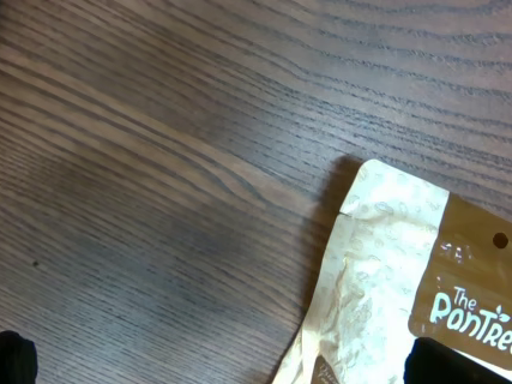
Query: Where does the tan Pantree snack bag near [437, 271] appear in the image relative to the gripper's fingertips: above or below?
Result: above
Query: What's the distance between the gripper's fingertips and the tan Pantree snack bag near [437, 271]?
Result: 12.6 centimetres
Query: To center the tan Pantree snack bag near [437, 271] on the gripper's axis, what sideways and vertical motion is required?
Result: right: 9.9 centimetres and down: 2.6 centimetres
